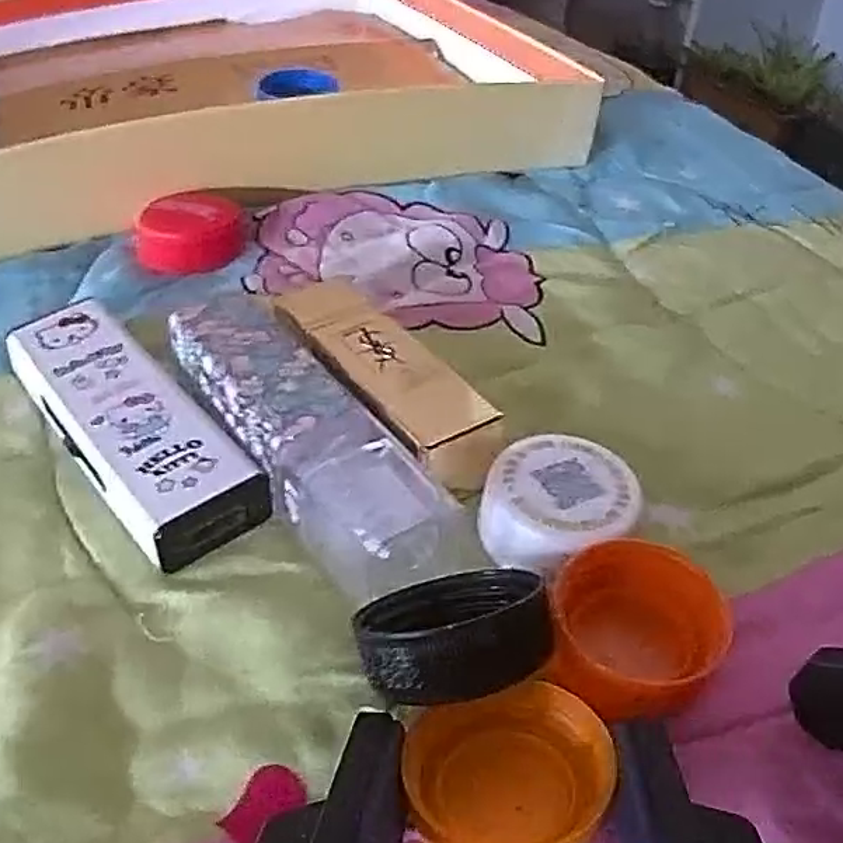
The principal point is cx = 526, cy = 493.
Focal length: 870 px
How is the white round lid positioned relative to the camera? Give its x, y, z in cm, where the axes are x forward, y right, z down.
(15.6, 0.8, -0.3)
